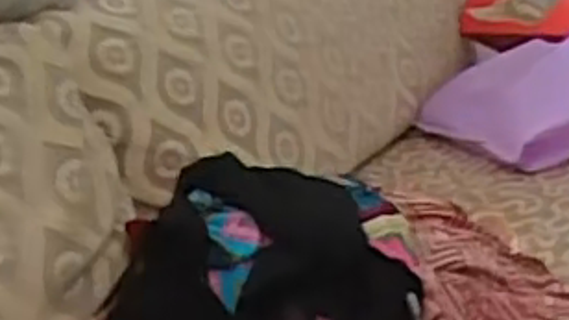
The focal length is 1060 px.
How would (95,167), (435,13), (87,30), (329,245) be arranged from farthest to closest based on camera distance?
(435,13)
(87,30)
(95,167)
(329,245)

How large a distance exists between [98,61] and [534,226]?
448 mm

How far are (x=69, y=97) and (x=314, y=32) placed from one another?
1.104 feet

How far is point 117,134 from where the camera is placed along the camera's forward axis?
1.027 m

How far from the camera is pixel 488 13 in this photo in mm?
1335

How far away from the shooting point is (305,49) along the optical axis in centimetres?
117.5

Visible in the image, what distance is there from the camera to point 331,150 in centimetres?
118.8

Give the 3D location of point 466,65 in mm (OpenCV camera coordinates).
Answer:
(234, -121, 1353)

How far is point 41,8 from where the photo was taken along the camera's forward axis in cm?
104.5

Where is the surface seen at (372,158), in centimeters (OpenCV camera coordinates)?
(10.4, -0.2, 124.9)

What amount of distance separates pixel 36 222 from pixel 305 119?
374 mm

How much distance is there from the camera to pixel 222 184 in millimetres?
849

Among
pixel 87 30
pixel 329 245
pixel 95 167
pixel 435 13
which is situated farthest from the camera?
pixel 435 13

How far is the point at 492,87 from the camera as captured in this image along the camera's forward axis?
4.036 feet

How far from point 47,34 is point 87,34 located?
50 millimetres

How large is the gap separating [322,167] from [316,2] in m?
0.186

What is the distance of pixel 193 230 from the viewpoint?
81.7cm

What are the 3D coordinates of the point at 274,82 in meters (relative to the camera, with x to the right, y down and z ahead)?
(-0.011, -0.083, 1.128)

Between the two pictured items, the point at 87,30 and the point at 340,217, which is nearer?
the point at 340,217

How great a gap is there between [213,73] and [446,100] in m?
0.342

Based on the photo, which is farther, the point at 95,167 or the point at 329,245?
the point at 95,167

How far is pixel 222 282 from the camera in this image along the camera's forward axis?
0.791m

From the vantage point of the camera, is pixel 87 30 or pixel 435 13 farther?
pixel 435 13
